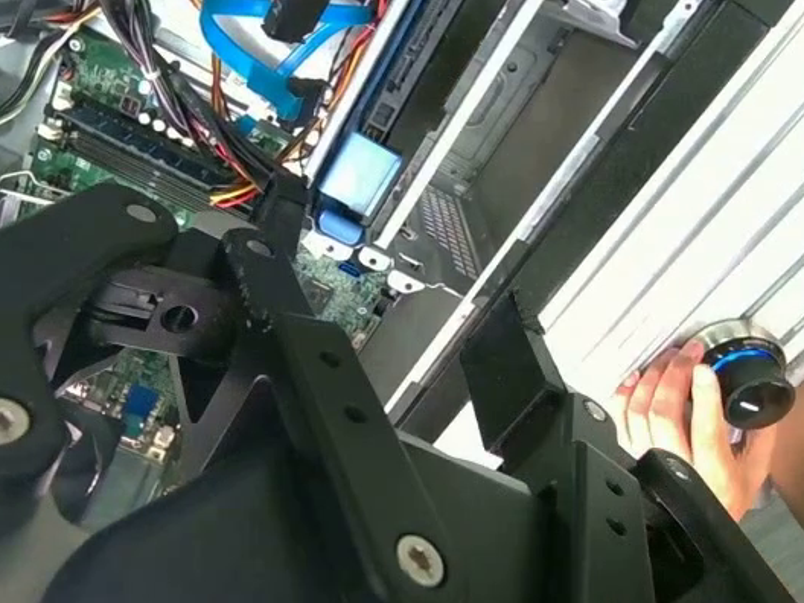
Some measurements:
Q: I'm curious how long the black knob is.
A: about 7.5 cm
